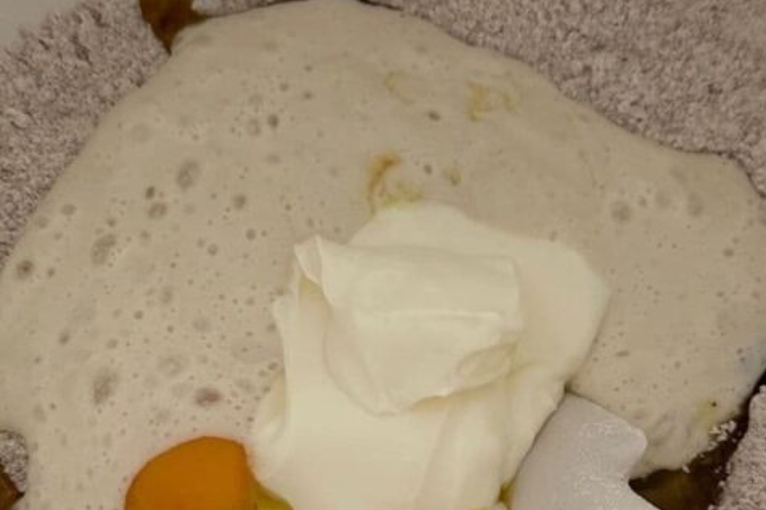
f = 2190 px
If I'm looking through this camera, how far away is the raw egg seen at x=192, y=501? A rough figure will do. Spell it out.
fifty-six centimetres
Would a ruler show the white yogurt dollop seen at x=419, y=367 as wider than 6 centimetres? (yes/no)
yes
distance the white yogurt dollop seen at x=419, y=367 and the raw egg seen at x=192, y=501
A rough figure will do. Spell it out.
seven centimetres
